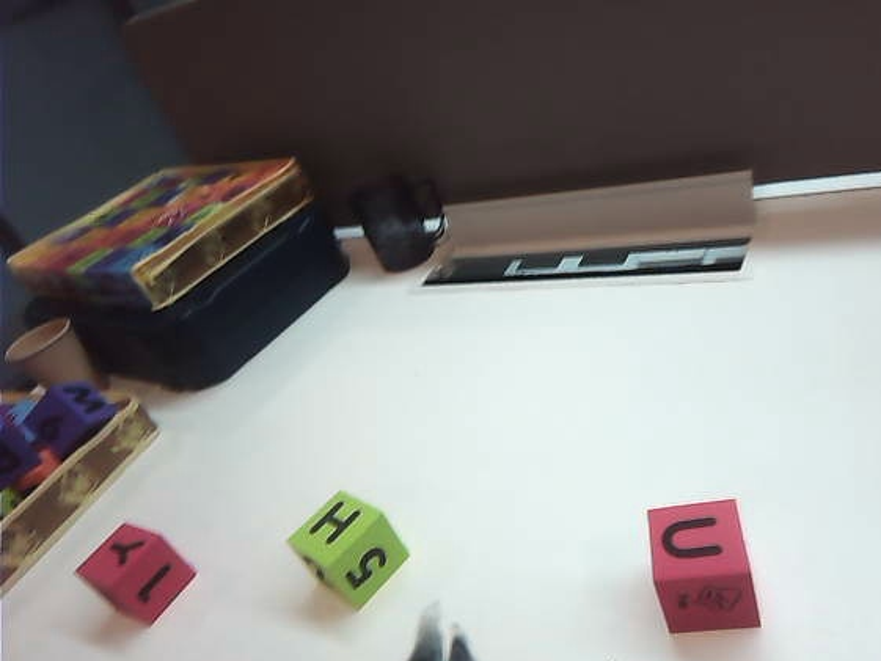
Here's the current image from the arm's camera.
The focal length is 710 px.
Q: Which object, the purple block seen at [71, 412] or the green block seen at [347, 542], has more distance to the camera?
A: the purple block
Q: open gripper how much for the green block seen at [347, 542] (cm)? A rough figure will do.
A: ~7 centimeters
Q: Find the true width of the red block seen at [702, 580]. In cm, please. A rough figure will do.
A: ~5 centimeters
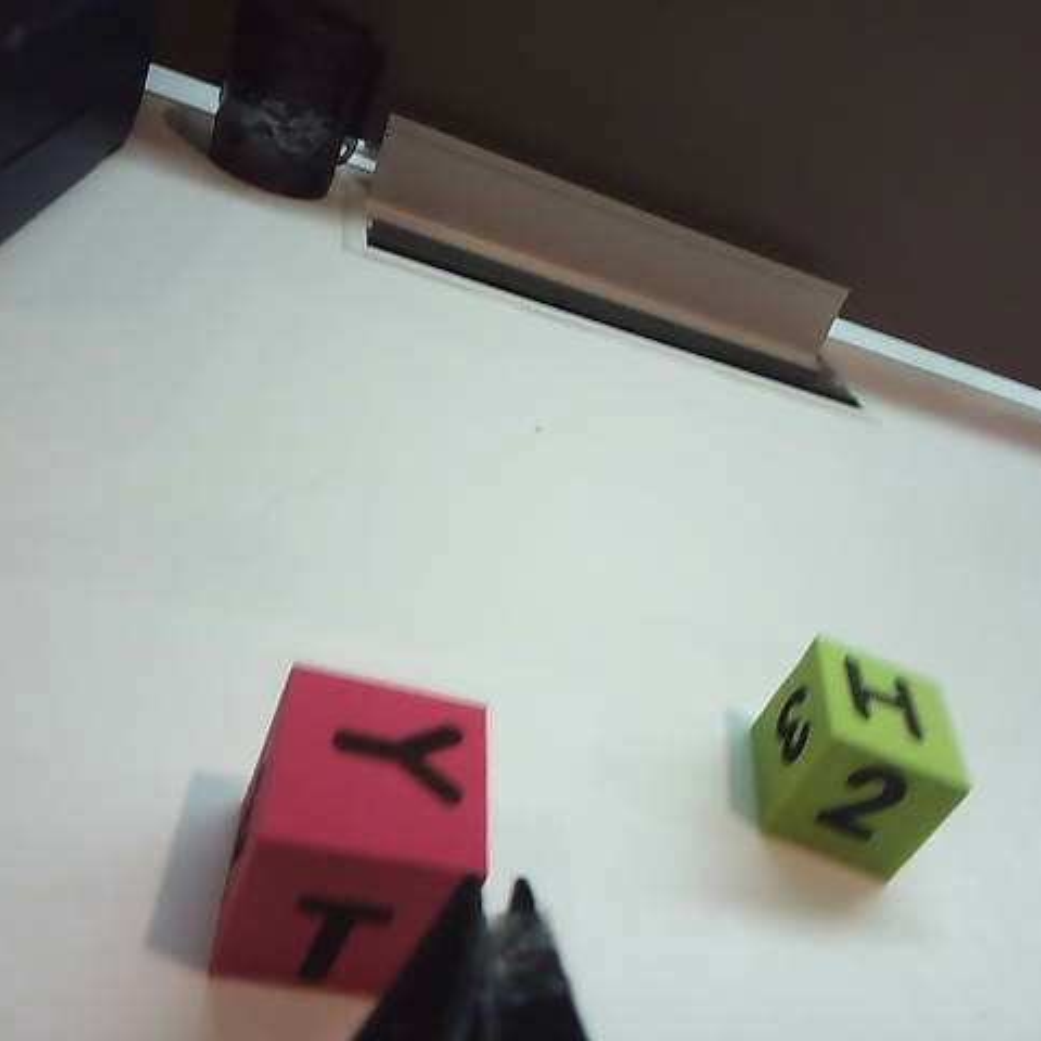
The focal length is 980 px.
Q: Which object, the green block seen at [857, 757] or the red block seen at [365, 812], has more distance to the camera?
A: the green block
